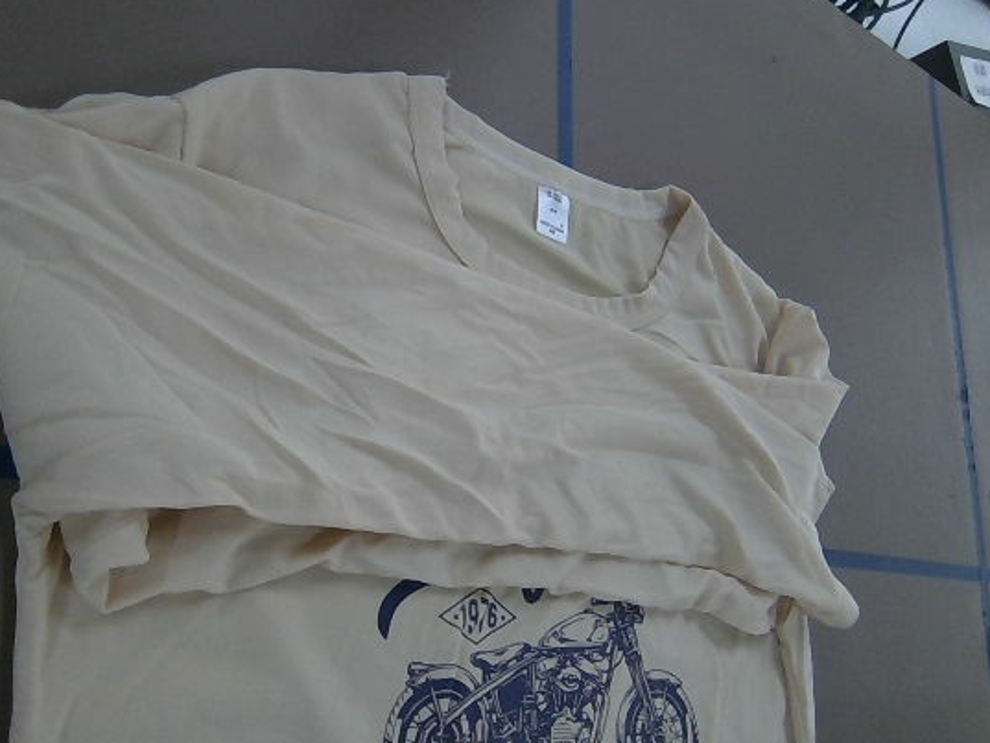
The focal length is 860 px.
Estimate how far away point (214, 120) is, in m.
0.322
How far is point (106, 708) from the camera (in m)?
0.266
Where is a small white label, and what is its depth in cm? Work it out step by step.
Position in the image: (552, 203)
Edges: (551, 238), (554, 190)
Size in the image = sqrt((554 - 551)**2 + (238 - 190)**2) = 48 px
Physical size ~ 2.5 cm
Depth = focal length * physical size / size in the image = 860 * 2.5 / 48 = 44.8 cm
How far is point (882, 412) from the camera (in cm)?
56.1
